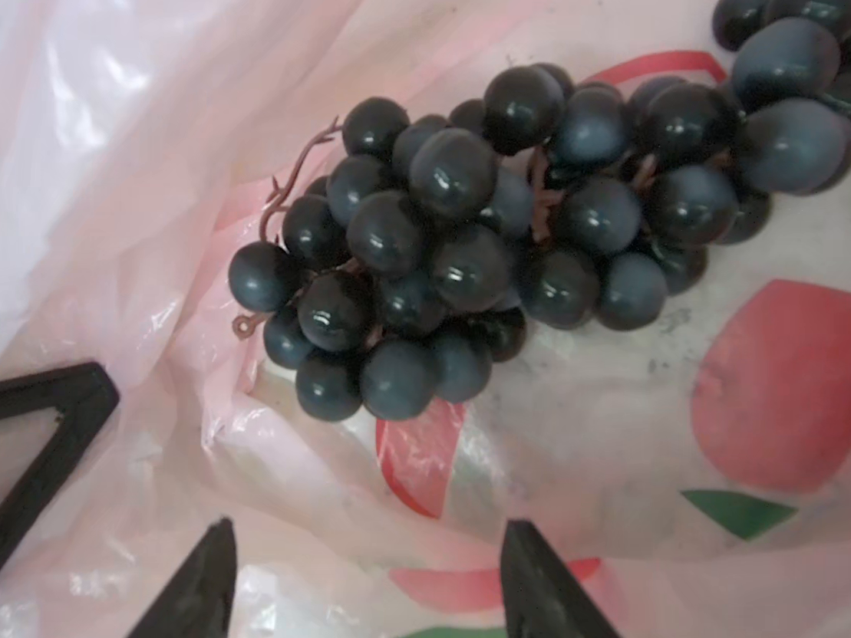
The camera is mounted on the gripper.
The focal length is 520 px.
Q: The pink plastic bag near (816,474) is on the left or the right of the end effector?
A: Right
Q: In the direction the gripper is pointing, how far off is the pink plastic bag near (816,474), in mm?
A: 26 mm
